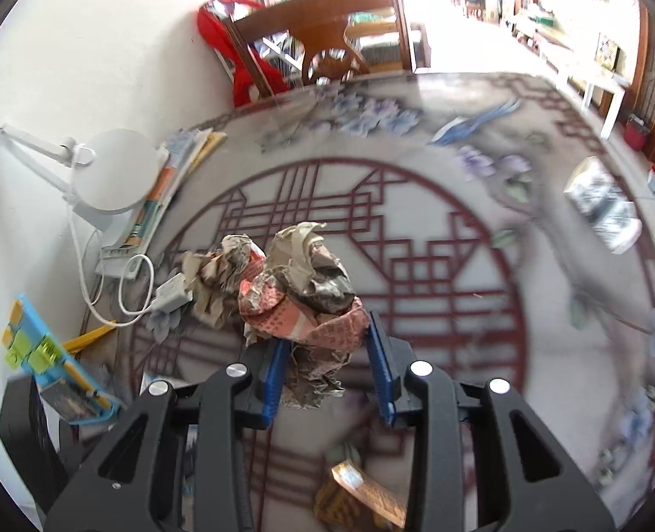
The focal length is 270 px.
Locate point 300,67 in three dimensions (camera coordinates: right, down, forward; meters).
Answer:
(-0.096, -0.686, 0.735)

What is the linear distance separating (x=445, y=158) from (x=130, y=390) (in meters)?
0.475

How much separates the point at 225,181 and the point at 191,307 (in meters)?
0.194

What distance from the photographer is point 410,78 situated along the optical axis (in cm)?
36.1

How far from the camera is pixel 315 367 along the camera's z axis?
114mm

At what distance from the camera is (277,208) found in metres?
0.297

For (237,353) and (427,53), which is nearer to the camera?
(237,353)

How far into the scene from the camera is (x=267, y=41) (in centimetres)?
64.8

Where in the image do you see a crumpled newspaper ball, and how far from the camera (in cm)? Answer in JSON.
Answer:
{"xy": [304, 292], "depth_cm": 10.9}

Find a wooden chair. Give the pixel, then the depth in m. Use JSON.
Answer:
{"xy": [326, 37], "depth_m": 0.439}

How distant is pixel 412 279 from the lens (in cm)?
21.2

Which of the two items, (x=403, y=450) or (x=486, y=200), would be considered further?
(x=486, y=200)

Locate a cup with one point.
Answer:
(603, 205)

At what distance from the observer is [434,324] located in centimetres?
19.1

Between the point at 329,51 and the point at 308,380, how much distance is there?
653 mm

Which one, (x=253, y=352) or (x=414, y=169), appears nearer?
(x=253, y=352)

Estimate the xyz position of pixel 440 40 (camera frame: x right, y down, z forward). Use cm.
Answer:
(123.5, -240.9, 190.0)

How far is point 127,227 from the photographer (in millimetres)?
331

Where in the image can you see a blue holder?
[49,361]

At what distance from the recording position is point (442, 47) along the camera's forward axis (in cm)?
187.8

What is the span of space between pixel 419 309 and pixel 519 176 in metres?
0.186
